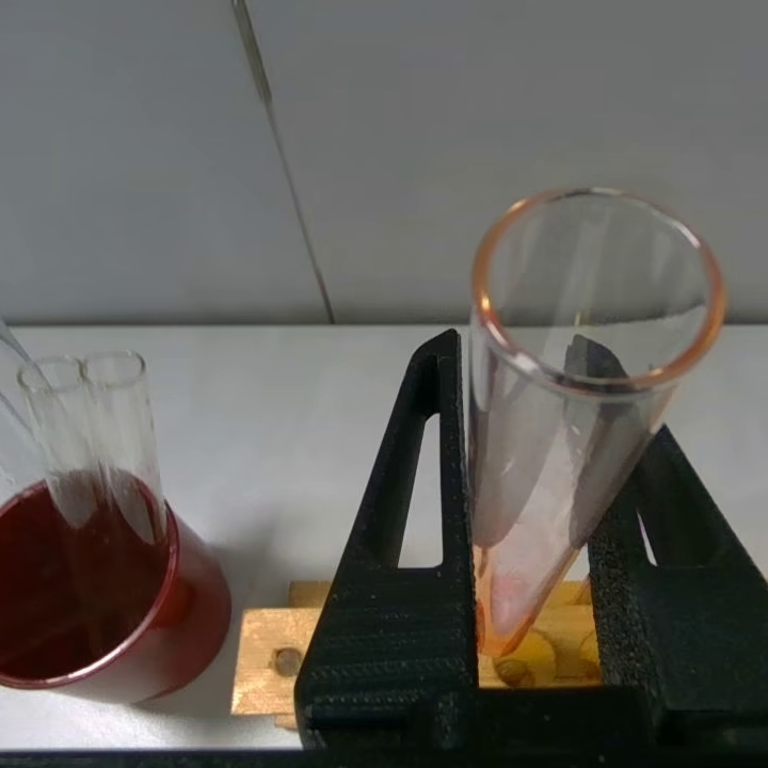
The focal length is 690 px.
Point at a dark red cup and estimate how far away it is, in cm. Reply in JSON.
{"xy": [28, 577], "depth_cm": 27.7}
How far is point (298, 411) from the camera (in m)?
0.388
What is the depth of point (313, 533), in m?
0.350
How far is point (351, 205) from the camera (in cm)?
34.2
